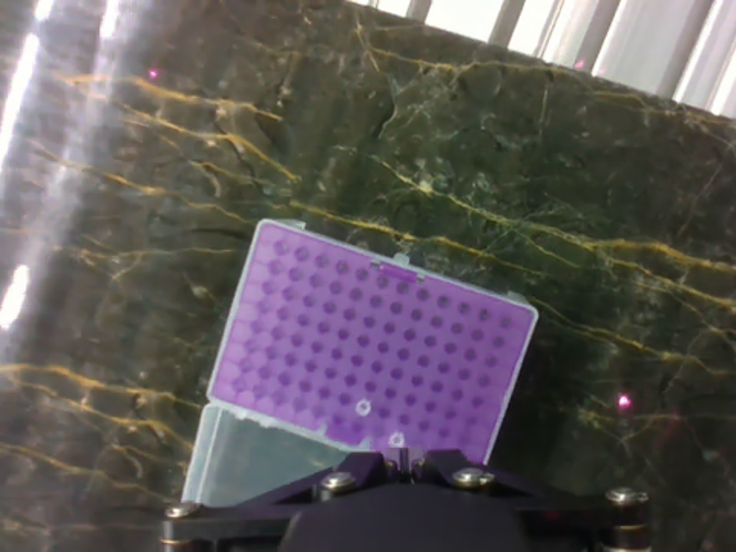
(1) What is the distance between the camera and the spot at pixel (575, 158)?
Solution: About 31.5 centimeters
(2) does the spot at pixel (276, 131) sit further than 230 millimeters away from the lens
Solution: Yes
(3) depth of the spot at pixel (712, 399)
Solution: About 31.9 centimeters
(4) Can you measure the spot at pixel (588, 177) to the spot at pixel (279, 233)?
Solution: About 14.3 centimeters
